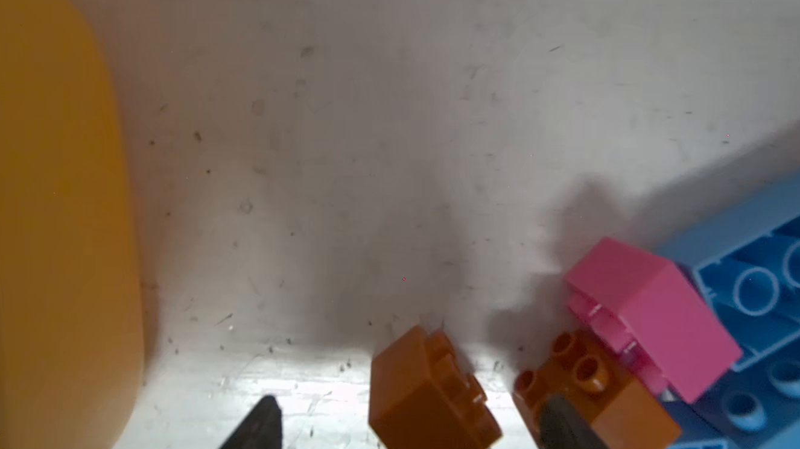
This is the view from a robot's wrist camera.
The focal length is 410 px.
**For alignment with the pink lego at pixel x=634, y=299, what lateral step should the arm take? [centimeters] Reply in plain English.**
The sideways correction needed to align the end effector with the pink lego at pixel x=634, y=299 is 5.8 cm to the right.

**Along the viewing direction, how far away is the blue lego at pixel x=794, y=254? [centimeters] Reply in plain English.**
The camera sees the blue lego at pixel x=794, y=254 at a depth of 11.9 cm.

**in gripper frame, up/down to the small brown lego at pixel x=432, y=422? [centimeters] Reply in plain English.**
The TCP, moving up or down in the tool frame to center on the small brown lego at pixel x=432, y=422, needs to go 1.0 cm down.

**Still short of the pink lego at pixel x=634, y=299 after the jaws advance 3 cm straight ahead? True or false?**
False.

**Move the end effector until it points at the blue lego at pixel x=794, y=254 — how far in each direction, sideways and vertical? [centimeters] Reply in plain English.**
Centering the claw on the blue lego at pixel x=794, y=254 means moving it 11.3 cm to the right and 1.7 cm up.

